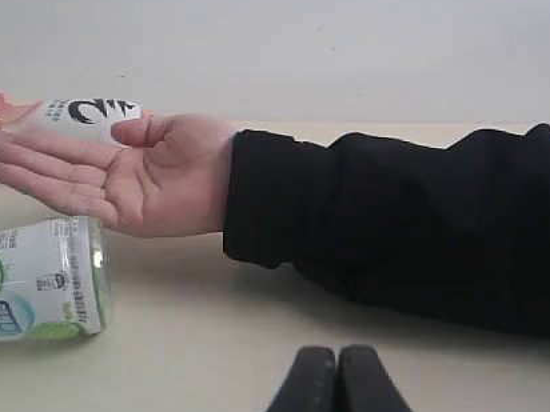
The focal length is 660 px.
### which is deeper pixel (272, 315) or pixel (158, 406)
pixel (272, 315)

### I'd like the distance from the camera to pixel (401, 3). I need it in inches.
~24.8 inches

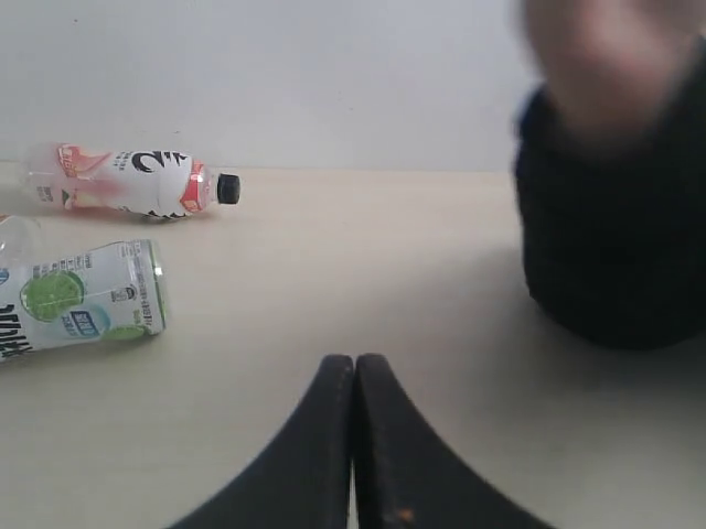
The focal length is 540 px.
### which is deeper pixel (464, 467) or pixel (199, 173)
pixel (199, 173)

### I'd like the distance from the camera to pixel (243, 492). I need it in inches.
~2.7 inches

